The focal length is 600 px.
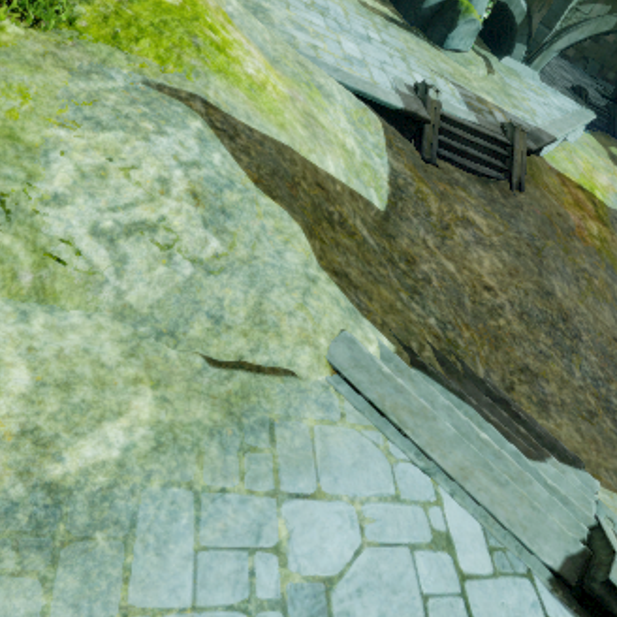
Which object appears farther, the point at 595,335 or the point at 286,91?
the point at 595,335

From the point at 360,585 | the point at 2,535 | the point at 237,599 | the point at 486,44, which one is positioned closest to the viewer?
the point at 2,535

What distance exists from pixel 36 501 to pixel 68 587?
26.1 inches

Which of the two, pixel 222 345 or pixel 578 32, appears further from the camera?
pixel 578 32

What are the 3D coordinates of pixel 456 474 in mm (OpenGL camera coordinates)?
(1631, -1789, -6487)

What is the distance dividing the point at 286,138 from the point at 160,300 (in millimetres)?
4229

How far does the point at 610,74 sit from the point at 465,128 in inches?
932

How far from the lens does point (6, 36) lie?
7289mm

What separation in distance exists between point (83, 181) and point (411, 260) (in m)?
6.01

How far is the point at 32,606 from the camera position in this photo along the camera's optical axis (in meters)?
4.27

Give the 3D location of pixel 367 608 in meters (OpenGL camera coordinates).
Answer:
(0.53, -2.47, -5.13)

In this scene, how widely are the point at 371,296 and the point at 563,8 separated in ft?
64.5

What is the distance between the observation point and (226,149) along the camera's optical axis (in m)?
7.98

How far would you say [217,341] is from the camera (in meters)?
6.39

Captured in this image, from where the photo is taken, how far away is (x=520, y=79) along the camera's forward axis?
22.5 m

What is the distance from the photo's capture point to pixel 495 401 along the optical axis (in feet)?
29.3

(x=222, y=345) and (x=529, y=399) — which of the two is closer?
(x=222, y=345)

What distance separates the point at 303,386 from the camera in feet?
21.4

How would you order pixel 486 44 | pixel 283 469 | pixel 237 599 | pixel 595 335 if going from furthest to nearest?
pixel 486 44 → pixel 595 335 → pixel 283 469 → pixel 237 599

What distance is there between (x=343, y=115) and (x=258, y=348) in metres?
7.49

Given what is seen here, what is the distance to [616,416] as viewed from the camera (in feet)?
36.3

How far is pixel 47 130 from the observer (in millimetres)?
6716

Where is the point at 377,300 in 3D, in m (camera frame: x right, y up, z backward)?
(1.04, 0.14, -8.71)
